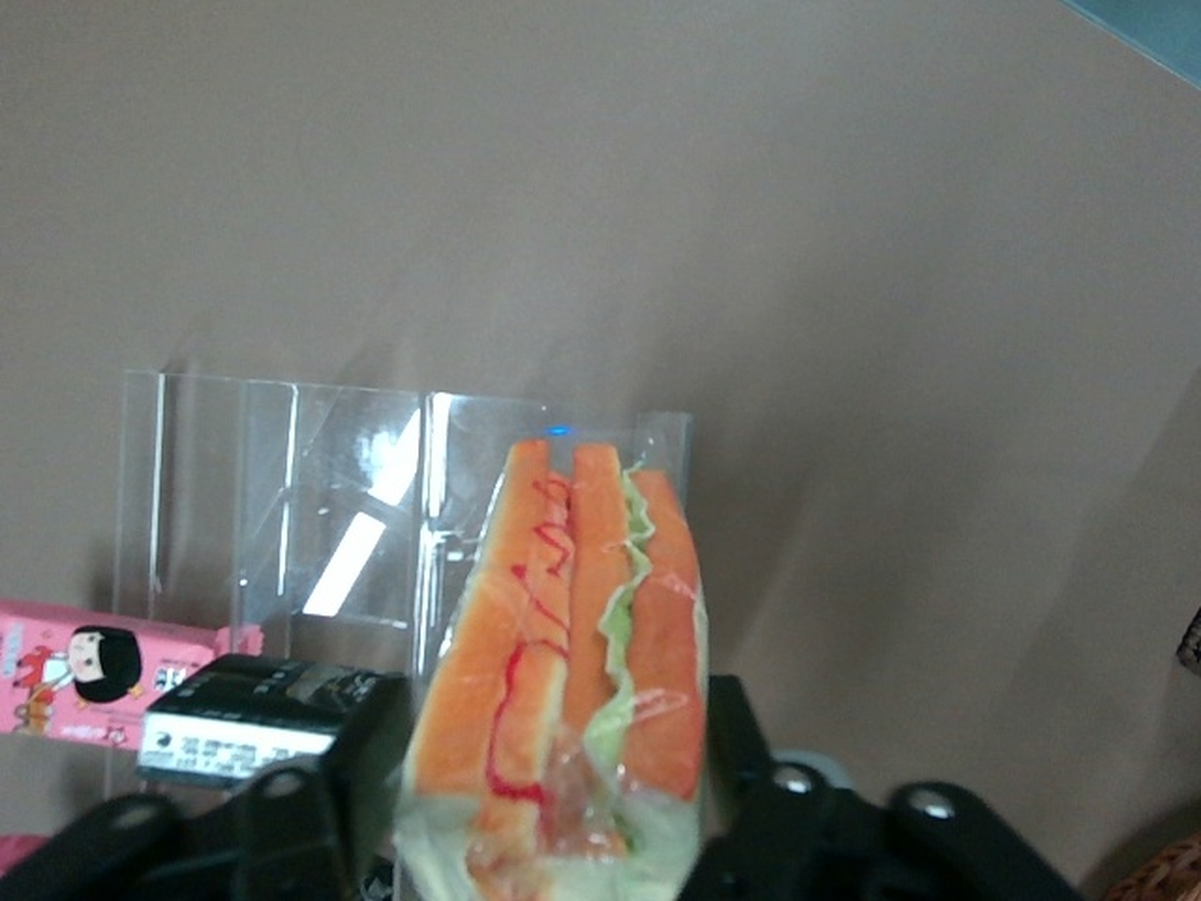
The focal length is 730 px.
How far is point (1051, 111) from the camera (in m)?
0.354
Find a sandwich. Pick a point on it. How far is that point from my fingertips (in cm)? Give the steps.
Where the fingertips would meet: at (563, 700), depth ≈ 15.5 cm
Sandwich: at (556, 755), depth ≈ 12.2 cm
Forward = object depth - fingertip depth = 12.2 - 15.5 = -3.3 cm
Right of the fingertips ≈ 0.1 cm
Down from the fingertips ≈ -0.2 cm
Total distance = √(forward² + right² + down²) = √((-3.3)² + 0.1² + (-0.2)²) = 3.3 cm
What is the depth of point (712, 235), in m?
0.355
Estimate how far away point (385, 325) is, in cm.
35.5
